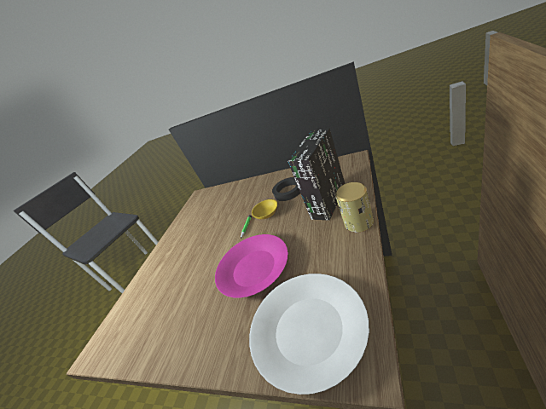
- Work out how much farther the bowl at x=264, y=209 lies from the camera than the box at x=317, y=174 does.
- 23 centimetres
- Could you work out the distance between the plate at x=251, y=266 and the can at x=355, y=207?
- 31 centimetres
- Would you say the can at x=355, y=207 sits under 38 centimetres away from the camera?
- no
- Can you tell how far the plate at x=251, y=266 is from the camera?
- 74 centimetres
